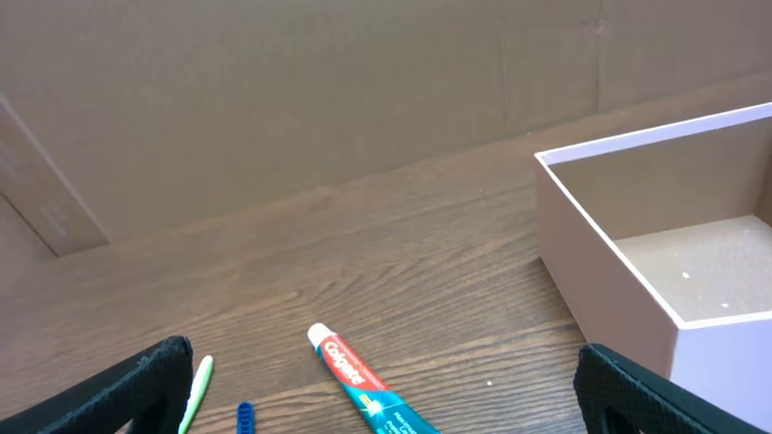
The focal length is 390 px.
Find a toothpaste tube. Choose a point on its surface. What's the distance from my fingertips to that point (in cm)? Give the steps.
Where the fingertips would meet: at (383, 356), depth ≈ 9.5 cm
Toothpaste tube: at (390, 416), depth ≈ 24.7 cm
Forward = object depth - fingertip depth = 24.7 - 9.5 = 15.2 cm
Right of the fingertips ≈ 0.3 cm
Down from the fingertips ≈ 9.2 cm
Total distance = √(forward² + right² + down²) = √(15.2² + 0.3² + 9.2²) = 17.8 cm
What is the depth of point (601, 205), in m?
0.331
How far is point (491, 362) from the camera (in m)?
0.277
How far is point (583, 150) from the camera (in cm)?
30.5
